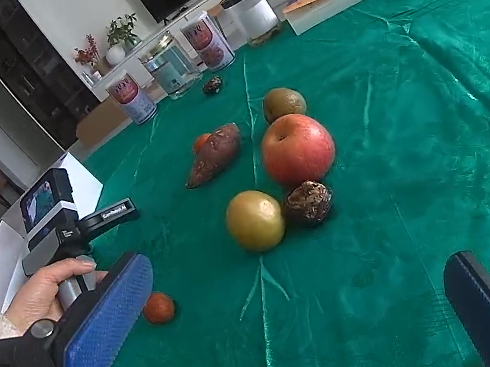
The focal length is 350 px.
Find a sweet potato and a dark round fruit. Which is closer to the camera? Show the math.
Sweet potato: at (220, 149), depth ≈ 40.2 cm
Dark round fruit: at (307, 204), depth ≈ 27.8 cm
Compare the depths: 27.8 < 40.2
Answer: dark round fruit
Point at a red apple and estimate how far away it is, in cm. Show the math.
Pixel: (298, 149)
Opposite edges: (270, 125), (322, 176)
Span in pixels = √((322 − 270)² + (176 − 125)²) = 73 px
Physical span ≈ 6.7 cm
Distance = focal length × physical span / span in pixels = 350 × 6.7 / 73 = 32.1 cm
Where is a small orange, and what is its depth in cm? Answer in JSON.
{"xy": [158, 311], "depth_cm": 27.6}
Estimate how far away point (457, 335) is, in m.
0.168
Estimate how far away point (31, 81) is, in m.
2.721
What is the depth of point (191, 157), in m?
0.487
